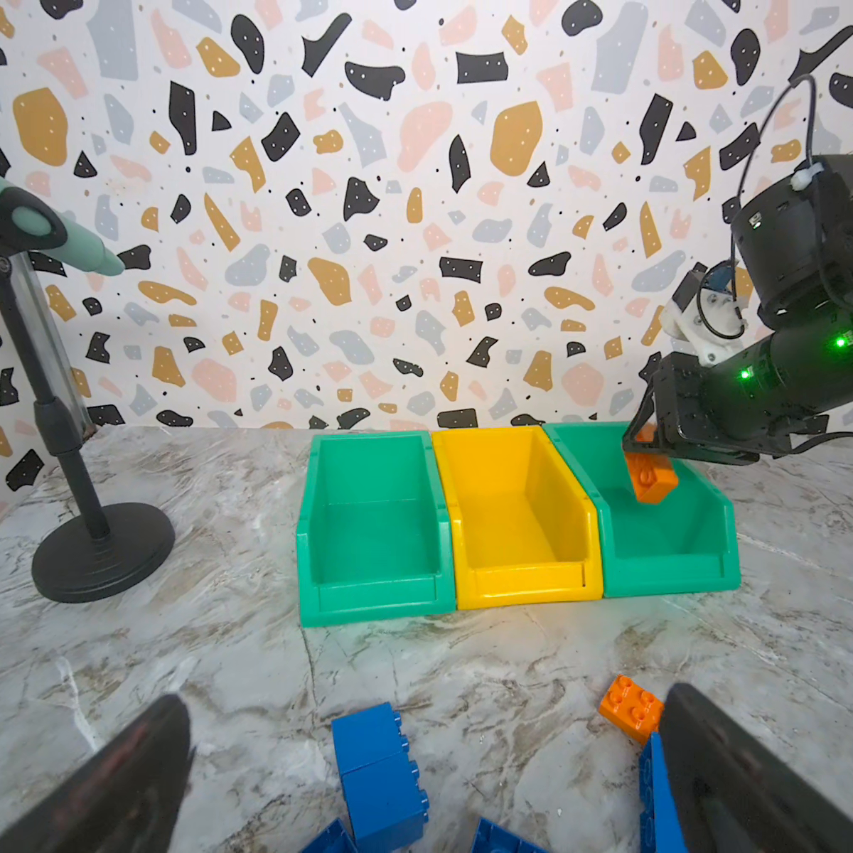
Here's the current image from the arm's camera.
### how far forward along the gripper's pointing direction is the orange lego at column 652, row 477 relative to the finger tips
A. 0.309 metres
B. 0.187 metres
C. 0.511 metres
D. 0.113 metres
A. 0.309 metres

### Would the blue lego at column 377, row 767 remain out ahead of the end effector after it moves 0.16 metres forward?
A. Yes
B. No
B. No

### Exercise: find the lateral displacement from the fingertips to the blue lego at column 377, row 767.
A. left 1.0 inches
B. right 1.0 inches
A. left 1.0 inches

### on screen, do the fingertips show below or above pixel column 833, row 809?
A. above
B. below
A. above

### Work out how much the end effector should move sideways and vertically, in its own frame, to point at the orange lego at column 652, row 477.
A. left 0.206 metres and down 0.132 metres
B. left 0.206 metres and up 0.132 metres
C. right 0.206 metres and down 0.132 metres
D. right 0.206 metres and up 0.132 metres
C. right 0.206 metres and down 0.132 metres

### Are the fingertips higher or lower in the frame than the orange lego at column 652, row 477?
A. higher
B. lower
B. lower

